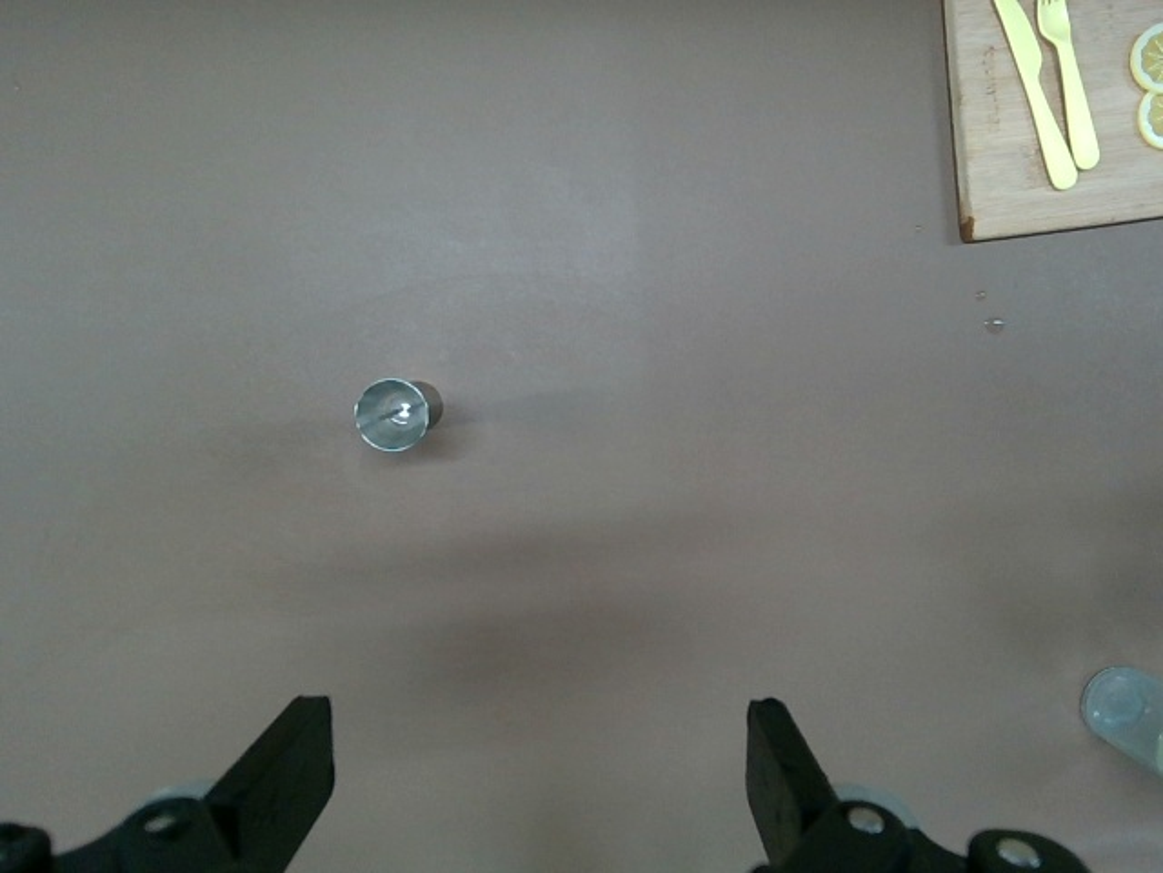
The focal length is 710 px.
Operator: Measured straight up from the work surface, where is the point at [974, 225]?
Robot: It's 18mm up.
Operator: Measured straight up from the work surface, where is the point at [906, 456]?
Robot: It's 0mm up.
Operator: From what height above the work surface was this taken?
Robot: It's 586mm up.
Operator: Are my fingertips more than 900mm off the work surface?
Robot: no
